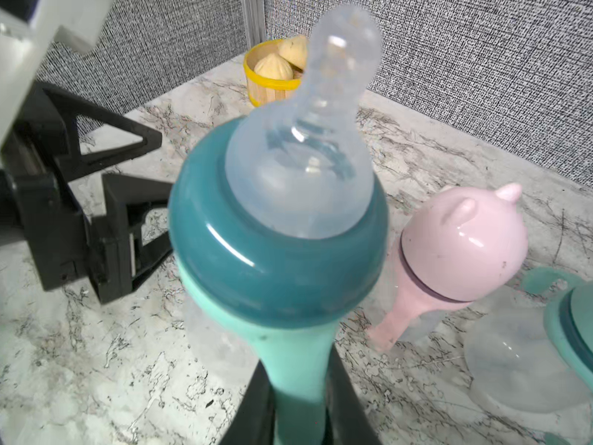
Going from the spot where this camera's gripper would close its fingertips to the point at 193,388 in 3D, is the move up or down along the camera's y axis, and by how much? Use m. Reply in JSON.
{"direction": "down", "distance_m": 0.109}

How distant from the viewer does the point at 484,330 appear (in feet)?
0.94

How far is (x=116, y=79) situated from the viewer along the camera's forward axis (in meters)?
0.51

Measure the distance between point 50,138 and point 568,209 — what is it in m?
0.60

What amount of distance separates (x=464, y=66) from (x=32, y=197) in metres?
0.57

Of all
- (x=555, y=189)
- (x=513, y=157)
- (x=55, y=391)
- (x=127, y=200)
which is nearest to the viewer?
(x=127, y=200)

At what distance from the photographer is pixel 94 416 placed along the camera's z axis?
24.8cm

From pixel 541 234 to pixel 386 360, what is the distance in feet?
0.97

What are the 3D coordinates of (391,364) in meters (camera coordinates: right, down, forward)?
(0.103, 0.142, 0.270)

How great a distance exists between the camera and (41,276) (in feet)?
0.42

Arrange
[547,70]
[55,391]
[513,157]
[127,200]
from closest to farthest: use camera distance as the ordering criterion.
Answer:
1. [127,200]
2. [55,391]
3. [547,70]
4. [513,157]

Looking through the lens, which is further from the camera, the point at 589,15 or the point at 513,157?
the point at 513,157

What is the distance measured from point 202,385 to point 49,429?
141 mm

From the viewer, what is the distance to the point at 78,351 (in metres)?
0.28

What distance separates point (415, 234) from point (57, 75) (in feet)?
2.08

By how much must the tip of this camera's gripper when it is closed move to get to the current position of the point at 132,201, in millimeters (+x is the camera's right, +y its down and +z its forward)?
(-80, -57, 23)

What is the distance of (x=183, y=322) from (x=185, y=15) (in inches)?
24.22

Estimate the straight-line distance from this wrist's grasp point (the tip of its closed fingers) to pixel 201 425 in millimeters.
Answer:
218

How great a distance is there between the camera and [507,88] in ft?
1.32

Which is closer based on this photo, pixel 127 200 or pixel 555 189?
pixel 127 200

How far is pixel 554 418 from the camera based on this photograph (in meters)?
0.24

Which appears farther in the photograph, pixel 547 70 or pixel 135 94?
pixel 135 94

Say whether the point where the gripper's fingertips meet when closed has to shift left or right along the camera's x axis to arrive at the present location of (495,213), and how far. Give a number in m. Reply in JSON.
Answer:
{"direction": "right", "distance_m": 0.113}

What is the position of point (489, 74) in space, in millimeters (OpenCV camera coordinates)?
(325, -232, 407)

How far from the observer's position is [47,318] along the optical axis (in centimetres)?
29.6

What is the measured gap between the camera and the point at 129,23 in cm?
48.6

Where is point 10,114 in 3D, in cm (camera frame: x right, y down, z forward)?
(-12.2, -4.3, 10.6)
